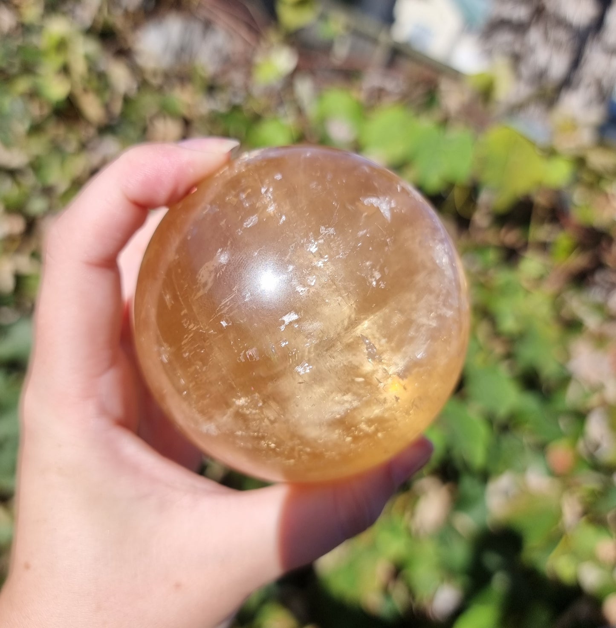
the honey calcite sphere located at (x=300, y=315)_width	8.2 cm
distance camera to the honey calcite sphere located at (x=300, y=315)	20.5 cm
